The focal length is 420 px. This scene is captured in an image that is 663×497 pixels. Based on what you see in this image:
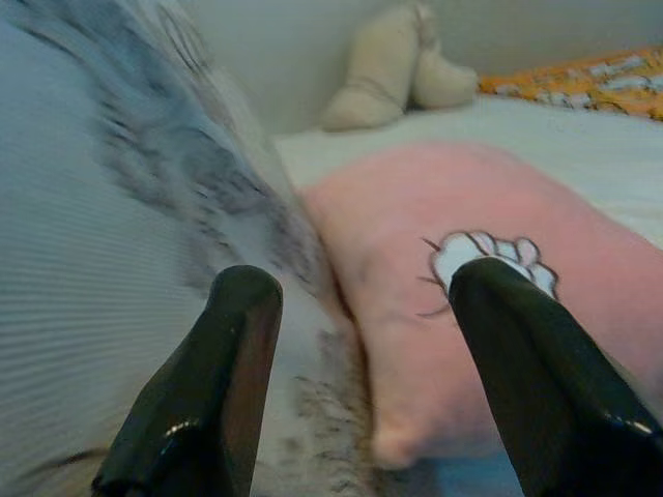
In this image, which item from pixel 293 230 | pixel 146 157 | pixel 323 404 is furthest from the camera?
pixel 293 230

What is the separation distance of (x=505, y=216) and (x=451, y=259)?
0.067m

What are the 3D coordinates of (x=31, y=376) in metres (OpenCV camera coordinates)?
(-0.058, 0.024, 0.081)

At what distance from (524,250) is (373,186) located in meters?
0.152

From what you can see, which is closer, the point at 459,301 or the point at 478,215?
the point at 459,301

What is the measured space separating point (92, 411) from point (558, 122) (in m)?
1.111

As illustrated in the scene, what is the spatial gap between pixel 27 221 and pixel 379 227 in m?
0.254

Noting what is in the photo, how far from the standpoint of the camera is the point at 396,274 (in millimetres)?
280

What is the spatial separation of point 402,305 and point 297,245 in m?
0.086

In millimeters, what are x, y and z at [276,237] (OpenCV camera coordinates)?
(-37, -9, 264)

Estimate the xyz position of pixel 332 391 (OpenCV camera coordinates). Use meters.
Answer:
(-0.002, 0.075, 0.227)

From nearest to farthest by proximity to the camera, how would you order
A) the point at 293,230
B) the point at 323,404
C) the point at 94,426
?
the point at 94,426 → the point at 323,404 → the point at 293,230

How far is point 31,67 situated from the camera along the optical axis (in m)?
0.116

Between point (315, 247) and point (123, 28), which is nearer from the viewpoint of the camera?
point (123, 28)

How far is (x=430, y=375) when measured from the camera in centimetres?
23.1

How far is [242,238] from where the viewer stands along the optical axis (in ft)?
0.697

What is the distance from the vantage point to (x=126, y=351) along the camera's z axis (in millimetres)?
106

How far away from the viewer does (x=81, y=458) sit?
0.083 metres

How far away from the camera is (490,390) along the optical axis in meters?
0.090

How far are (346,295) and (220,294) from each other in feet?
0.741

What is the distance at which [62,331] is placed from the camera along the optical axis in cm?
9.1

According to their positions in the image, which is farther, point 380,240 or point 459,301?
point 380,240

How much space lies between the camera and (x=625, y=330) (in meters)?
0.244
